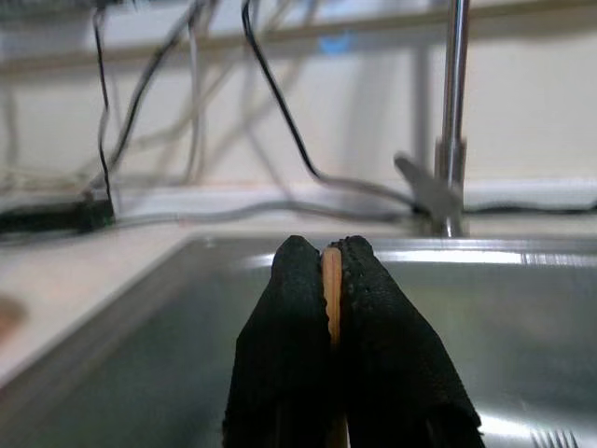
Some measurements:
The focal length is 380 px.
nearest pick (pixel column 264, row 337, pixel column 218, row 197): Pixel column 264, row 337
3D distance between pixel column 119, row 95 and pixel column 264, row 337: 47 centimeters
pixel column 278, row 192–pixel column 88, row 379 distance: 28 centimeters
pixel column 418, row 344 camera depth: 6 centimeters
